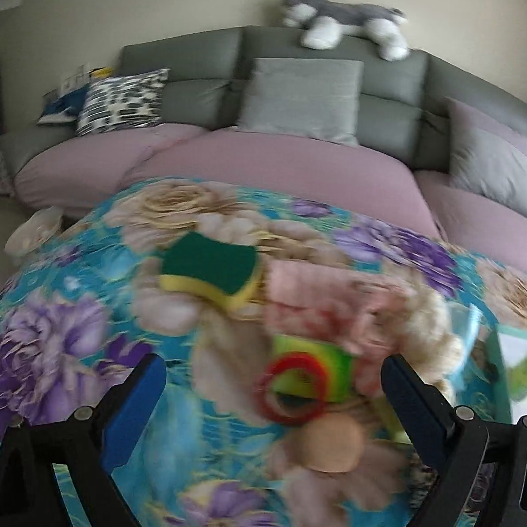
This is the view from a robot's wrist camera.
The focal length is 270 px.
Q: Whats the length of the green-and-yellow sponge near (219, 273)
Measure in cm.
A: 10.3
Q: Tell me how far into the scene the floral blanket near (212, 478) sits, measured from the camera. Measure in cm.
A: 15.5
